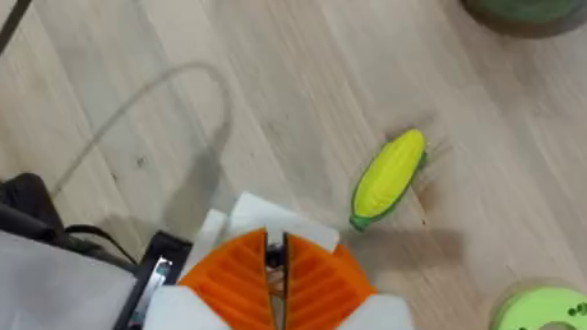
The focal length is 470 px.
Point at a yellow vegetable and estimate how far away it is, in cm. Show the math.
Location: (386, 176)
Opposite edges: (353, 226), (420, 130)
Span in pixels = √((420 − 353)² + (226 − 130)²) = 117 px
Actual span ≈ 9.5 cm
Depth = focal length × actual span / span in pixels = 470 × 9.5 / 117 = 38.2 cm
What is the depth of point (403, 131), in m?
0.396
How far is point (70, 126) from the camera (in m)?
0.421
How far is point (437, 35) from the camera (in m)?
0.397
